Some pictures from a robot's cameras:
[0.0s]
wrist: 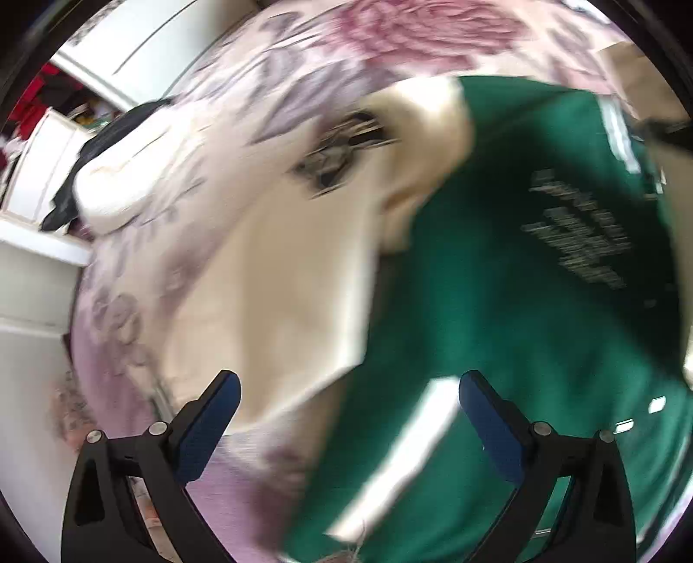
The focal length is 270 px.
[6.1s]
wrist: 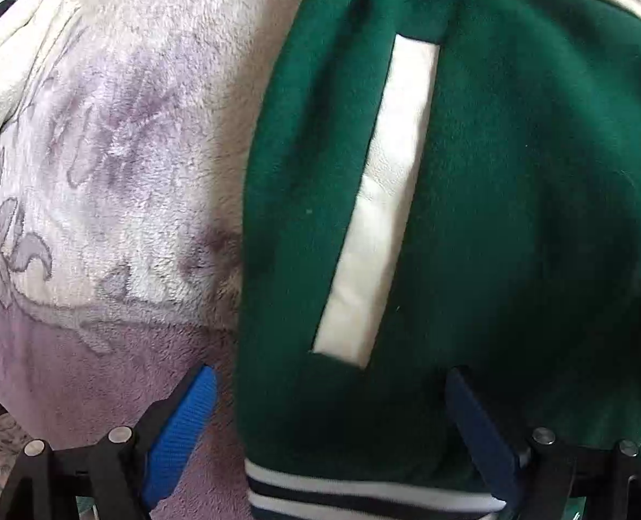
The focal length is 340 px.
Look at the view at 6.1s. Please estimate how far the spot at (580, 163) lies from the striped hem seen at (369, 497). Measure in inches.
7.0 inches
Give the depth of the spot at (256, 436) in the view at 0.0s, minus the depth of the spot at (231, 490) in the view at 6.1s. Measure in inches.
1.8 inches
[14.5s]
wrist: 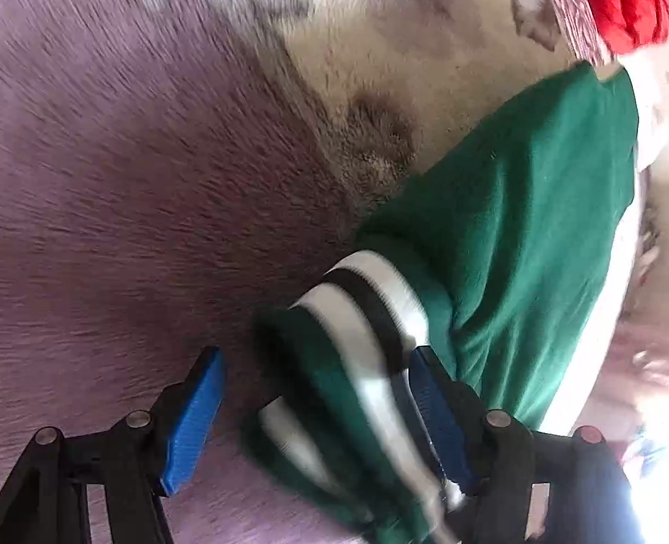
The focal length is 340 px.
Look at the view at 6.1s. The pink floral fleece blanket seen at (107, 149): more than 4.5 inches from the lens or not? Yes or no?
yes
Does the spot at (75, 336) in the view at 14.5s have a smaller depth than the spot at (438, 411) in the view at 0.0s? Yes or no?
yes
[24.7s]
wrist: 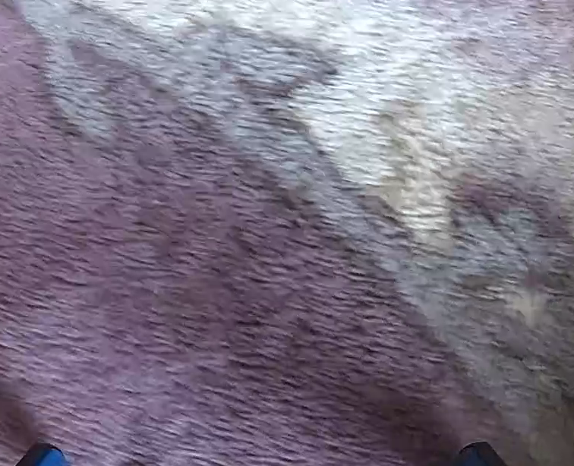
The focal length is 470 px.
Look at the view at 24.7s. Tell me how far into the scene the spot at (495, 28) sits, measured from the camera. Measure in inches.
6.2 inches
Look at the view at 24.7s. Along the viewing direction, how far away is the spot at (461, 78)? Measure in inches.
5.9 inches
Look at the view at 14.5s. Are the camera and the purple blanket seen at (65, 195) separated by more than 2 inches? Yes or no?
yes
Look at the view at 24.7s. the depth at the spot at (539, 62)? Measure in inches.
6.1 inches
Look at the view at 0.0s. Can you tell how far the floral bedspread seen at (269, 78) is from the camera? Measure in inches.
12.5 inches
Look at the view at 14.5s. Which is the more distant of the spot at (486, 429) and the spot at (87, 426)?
the spot at (87, 426)
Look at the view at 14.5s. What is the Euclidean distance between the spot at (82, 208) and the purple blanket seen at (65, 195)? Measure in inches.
0.3 inches
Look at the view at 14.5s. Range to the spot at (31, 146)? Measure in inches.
3.2 inches
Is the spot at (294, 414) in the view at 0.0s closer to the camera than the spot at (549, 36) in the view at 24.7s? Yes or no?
no
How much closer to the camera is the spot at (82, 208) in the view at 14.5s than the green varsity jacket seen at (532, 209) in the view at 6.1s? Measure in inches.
0.8 inches
